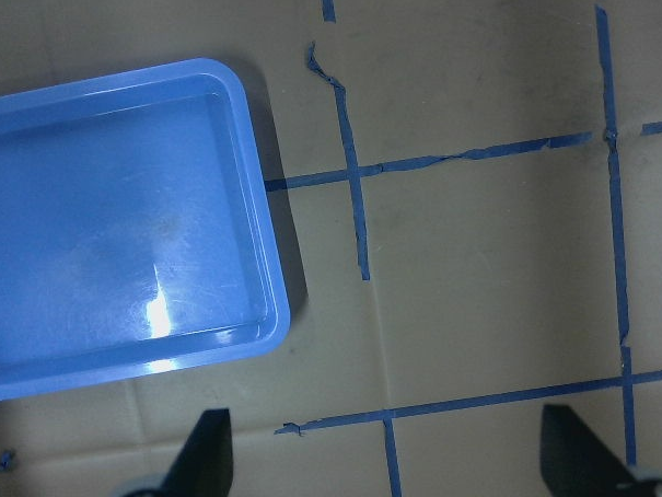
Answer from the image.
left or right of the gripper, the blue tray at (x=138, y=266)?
Left
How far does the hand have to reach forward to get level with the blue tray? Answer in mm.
321 mm
